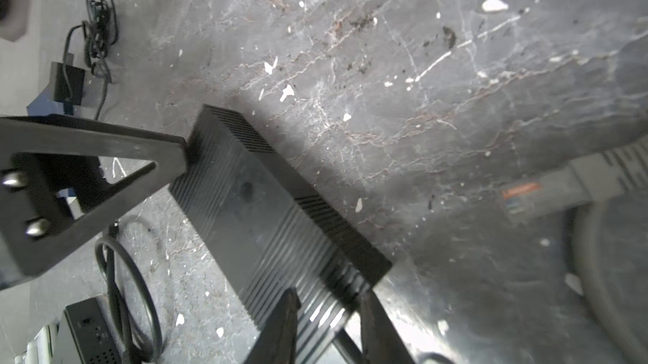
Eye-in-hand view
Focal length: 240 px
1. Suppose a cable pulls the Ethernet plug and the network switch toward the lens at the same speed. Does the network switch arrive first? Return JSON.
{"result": "no"}
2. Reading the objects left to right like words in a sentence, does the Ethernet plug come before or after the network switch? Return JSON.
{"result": "after"}
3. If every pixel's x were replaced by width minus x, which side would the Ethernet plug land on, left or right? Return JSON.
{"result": "left"}
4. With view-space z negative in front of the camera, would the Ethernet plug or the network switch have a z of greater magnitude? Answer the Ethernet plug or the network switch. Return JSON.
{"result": "the network switch"}
